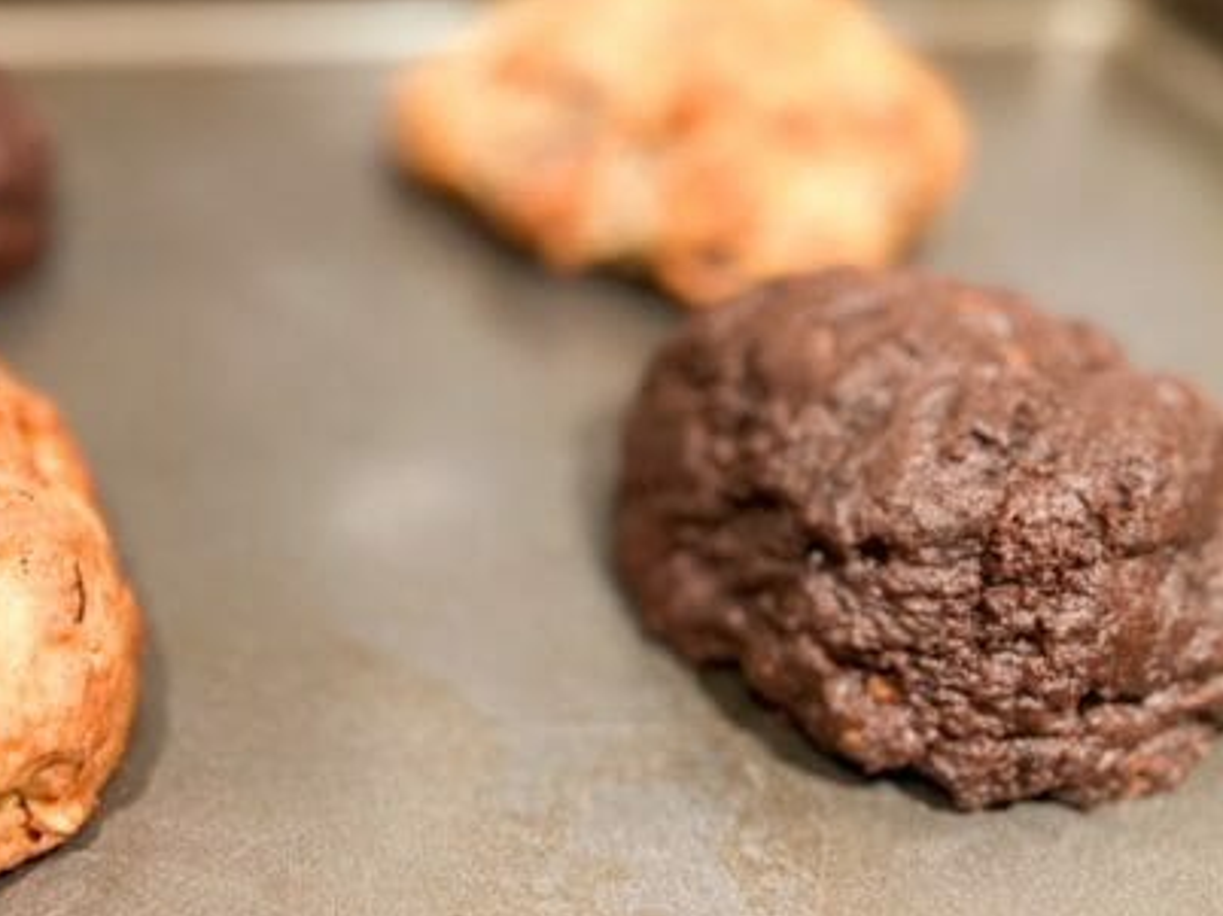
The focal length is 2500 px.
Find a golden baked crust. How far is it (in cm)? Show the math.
Location: (689, 123)
Edge pixels: (397, 98), (962, 141)
Size in pixels = sqrt((962 - 397)**2 + (141 - 98)**2) = 567 px
Real size ~ 9.9 cm
Distance from the camera = focal length * real size / size in pixels = 2500 * 9.9 / 567 = 43.7 cm
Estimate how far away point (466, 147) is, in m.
0.441
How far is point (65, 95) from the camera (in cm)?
48.7
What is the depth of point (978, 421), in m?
0.342
